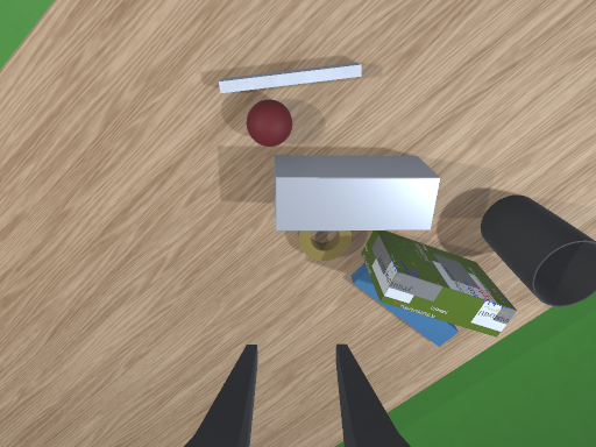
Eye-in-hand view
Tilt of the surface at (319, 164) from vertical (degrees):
0
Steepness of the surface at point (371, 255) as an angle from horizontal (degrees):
90
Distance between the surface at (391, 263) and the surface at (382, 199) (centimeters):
7
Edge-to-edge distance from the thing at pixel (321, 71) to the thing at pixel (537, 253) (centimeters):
21
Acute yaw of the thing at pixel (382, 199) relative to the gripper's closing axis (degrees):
2
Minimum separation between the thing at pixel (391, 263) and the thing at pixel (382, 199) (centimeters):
3
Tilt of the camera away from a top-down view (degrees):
26
